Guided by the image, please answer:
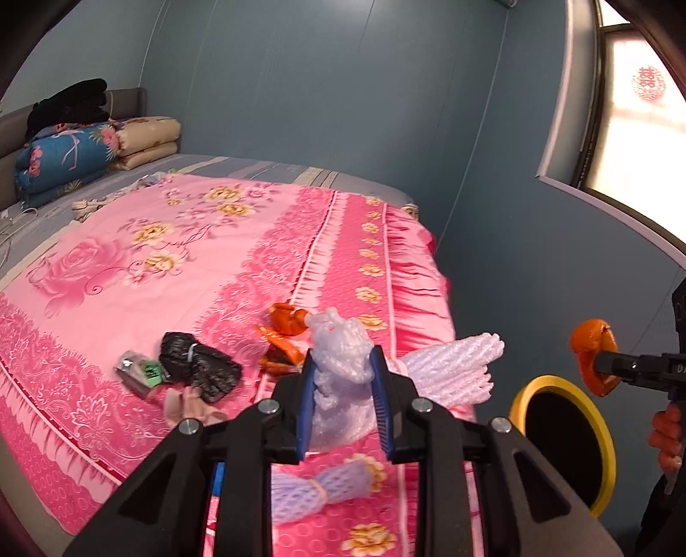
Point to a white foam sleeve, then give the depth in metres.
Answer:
[454, 364], 0.145 metres

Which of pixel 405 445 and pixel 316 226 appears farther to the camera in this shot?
pixel 316 226

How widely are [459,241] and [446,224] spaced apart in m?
0.316

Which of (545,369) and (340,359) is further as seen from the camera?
(545,369)

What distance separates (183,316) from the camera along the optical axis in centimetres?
38.0

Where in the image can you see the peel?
(593,355)

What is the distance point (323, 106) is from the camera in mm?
1378

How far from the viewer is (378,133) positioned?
1436 millimetres

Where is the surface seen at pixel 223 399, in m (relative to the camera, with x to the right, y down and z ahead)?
(-0.147, 0.133, 0.282)

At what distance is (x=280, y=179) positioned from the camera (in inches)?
47.89

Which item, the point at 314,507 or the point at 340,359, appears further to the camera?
the point at 314,507

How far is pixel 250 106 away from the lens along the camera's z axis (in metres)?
1.397

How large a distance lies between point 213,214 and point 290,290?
409 millimetres

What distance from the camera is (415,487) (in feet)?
0.771

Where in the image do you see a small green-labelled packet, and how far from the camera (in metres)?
(138, 373), 0.231 metres

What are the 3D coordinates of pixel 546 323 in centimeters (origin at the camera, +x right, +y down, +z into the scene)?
(59.7, 9.3, 60.2)

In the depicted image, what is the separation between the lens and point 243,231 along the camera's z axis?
63.6 cm

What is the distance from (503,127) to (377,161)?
83.0cm

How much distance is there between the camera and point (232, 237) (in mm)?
602

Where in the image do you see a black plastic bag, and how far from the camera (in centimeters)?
[198,368], 28.1 centimeters

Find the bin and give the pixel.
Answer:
(601, 433)

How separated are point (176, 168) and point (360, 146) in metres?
1.136
